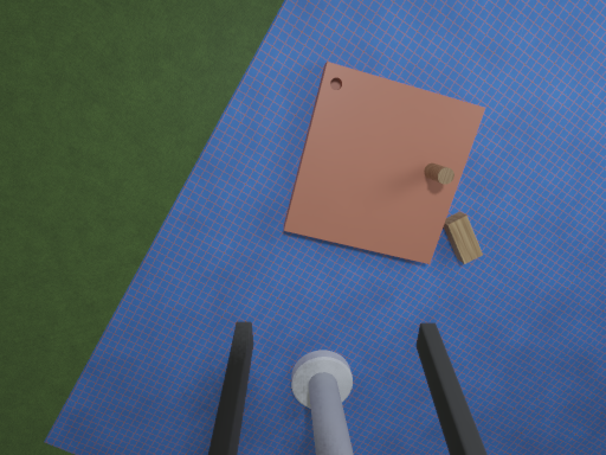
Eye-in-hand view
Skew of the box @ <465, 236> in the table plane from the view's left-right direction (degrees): 63
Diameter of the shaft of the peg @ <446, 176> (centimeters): 2.0
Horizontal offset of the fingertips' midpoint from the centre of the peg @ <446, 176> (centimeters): 17.8
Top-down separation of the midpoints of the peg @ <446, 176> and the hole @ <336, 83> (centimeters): 16.0
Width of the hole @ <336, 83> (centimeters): 1.4
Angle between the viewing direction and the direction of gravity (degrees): 16
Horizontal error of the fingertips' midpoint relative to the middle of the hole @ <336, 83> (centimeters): 11.7
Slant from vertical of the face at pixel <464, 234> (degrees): 90
